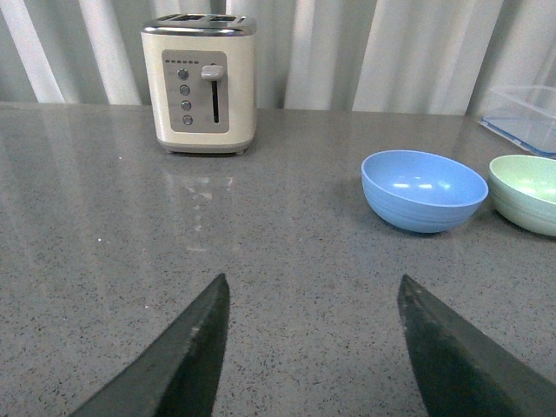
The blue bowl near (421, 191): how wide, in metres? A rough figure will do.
Something like 0.12 m.

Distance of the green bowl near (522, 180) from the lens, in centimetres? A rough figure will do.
44 cm from the camera.

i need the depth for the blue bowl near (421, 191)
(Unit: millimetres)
The camera is 424 mm from the blue bowl near (421, 191).

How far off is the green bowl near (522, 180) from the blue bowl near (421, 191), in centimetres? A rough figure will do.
About 14 cm.

